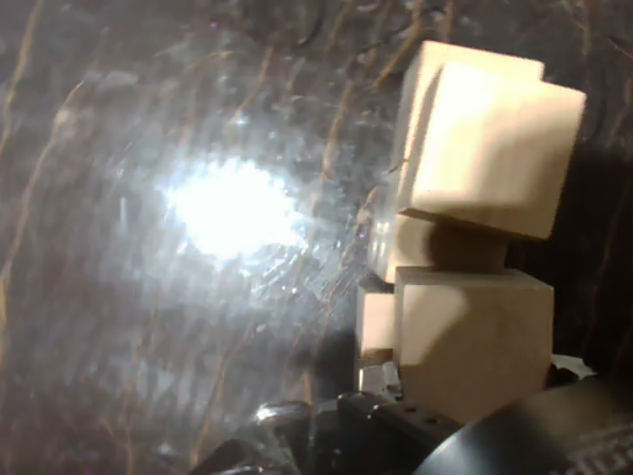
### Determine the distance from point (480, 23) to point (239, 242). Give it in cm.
~15.9 centimetres.

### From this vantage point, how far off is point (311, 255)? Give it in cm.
~28.9 centimetres.

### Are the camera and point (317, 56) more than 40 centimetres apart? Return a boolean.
False

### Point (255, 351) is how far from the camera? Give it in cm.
~28.9 centimetres.

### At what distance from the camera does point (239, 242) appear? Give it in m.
~0.289 metres.

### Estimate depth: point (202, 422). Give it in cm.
~28.9 centimetres.

